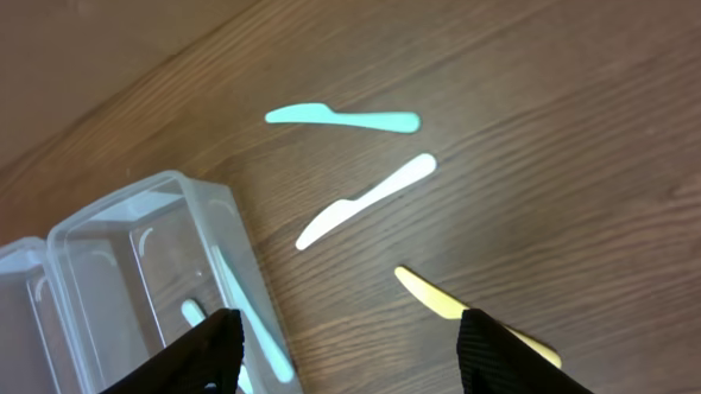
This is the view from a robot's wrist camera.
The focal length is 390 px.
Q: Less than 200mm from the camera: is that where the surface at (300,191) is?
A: no
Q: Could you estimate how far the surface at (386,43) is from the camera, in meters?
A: 0.412m
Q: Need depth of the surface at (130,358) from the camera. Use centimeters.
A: 45.4cm
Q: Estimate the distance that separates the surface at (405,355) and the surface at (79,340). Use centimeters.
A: 33.9cm
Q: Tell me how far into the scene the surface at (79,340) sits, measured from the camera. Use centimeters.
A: 39.3cm
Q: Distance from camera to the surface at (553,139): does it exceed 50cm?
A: no
